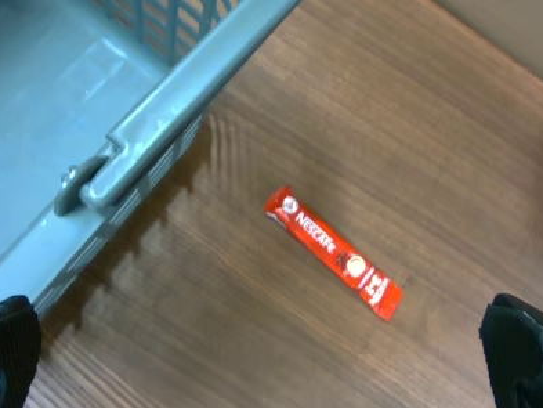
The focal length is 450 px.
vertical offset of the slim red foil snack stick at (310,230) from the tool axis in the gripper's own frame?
Go 0.171 meters down.
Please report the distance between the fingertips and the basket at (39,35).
Around 0.398 meters to the basket at (39,35).
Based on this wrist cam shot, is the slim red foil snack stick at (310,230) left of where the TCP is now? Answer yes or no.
No.
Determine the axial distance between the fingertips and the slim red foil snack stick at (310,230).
0.279 meters forward.
